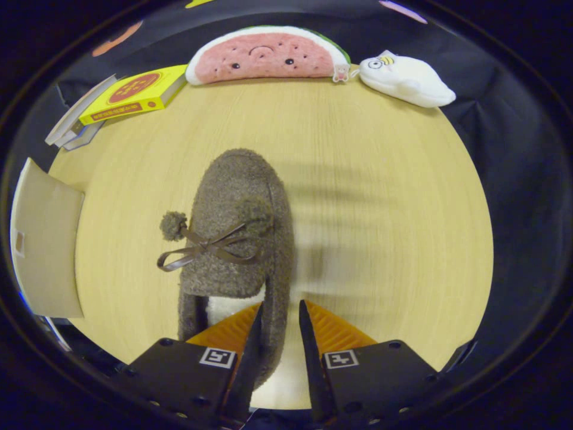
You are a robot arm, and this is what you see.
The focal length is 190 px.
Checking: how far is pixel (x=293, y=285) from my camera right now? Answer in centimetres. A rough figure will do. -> Maybe 17 cm.
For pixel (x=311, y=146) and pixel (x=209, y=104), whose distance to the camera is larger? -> Looks like pixel (x=209, y=104).
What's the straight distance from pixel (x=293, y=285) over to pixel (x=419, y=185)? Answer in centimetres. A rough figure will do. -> Somewhere around 21 cm.
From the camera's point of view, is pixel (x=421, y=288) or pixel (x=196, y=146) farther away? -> Pixel (x=196, y=146) is further.
